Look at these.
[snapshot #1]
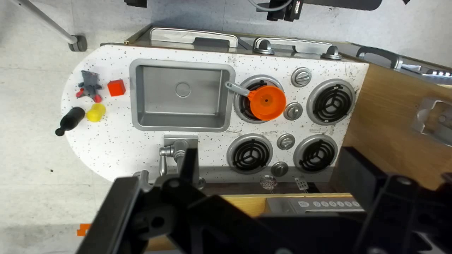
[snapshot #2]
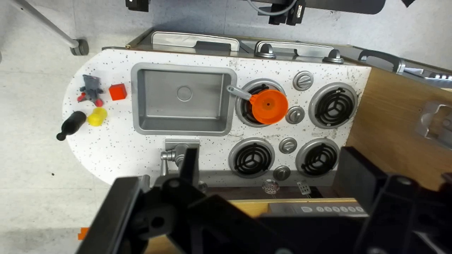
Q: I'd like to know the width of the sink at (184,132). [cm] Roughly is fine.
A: 25
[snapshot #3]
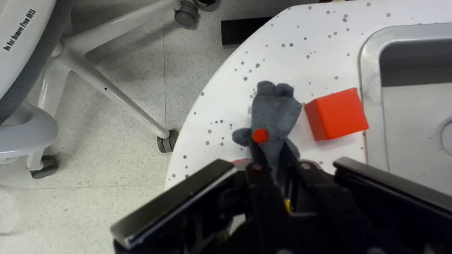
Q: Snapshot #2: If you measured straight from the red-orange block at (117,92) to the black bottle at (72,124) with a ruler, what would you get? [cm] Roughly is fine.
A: 13
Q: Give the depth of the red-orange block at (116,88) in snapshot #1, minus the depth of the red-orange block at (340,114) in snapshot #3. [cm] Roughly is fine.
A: 41
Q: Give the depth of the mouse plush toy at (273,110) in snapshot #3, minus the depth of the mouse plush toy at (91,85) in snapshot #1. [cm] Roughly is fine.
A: -41
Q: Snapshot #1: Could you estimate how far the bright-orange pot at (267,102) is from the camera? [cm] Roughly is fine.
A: 65
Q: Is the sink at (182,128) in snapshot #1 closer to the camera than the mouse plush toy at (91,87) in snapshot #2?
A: No.
